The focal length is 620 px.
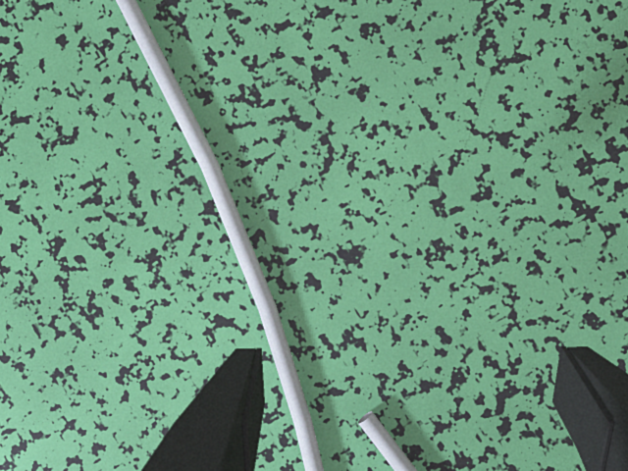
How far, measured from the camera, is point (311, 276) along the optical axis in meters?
0.21

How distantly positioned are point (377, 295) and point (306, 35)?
0.296ft

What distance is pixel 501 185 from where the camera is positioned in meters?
0.20

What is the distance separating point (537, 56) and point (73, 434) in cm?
20.2

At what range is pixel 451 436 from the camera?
20.7 centimetres

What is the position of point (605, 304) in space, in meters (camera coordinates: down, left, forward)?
(0.023, -0.096, 0.203)

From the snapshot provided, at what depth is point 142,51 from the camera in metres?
0.21

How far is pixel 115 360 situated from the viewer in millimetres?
214

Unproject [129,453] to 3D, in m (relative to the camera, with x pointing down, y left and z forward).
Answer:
(0.075, 0.063, 0.214)

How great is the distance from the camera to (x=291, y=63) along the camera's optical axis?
0.21m

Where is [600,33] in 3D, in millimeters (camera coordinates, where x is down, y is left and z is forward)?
(-66, -94, 202)

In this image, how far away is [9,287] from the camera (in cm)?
21.6

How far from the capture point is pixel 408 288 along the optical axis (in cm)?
20.7

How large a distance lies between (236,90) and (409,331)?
99mm

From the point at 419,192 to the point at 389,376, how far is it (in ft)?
0.20

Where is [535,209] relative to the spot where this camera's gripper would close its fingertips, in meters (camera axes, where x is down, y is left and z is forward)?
(-0.043, -0.050, 0.052)

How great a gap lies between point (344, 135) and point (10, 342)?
5.33 inches

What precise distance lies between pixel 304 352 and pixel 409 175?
6.9cm

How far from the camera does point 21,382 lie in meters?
0.22
